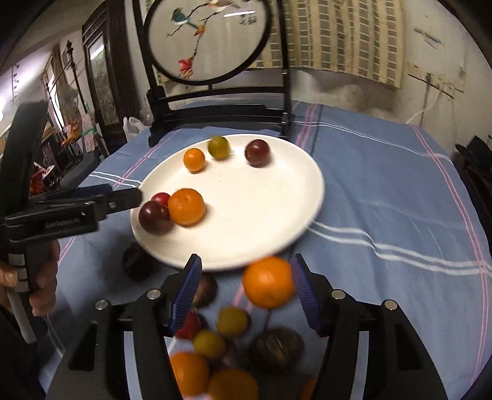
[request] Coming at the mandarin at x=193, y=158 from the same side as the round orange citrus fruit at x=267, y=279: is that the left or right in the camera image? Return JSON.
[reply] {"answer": "right"}
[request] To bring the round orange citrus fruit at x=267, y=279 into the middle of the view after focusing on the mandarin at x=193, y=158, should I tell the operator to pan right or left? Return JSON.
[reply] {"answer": "right"}
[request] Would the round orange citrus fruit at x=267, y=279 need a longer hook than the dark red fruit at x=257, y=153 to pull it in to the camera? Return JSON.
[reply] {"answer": "no"}
